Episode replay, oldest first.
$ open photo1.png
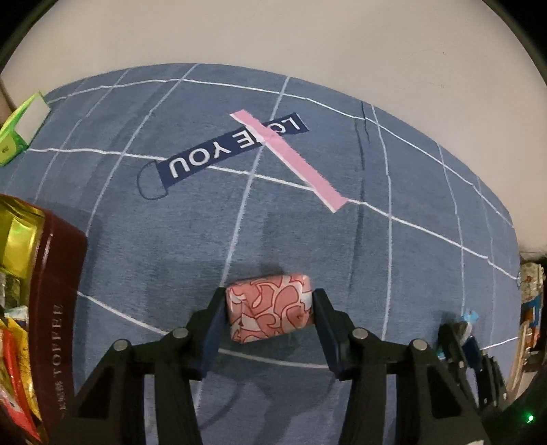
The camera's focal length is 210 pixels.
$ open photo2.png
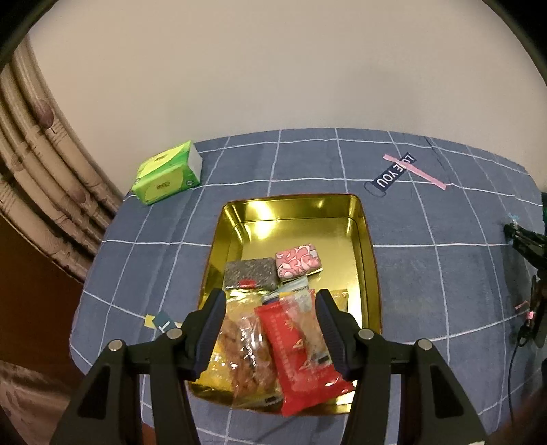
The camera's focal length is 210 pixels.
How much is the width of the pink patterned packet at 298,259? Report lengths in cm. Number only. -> 3.4
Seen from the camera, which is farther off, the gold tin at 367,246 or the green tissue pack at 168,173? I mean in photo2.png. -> green tissue pack
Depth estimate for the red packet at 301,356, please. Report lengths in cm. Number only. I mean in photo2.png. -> 15.3
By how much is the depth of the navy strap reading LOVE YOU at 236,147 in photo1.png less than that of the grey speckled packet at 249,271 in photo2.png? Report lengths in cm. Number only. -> 7.0
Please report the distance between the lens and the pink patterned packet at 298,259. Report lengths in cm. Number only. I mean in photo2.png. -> 23.3
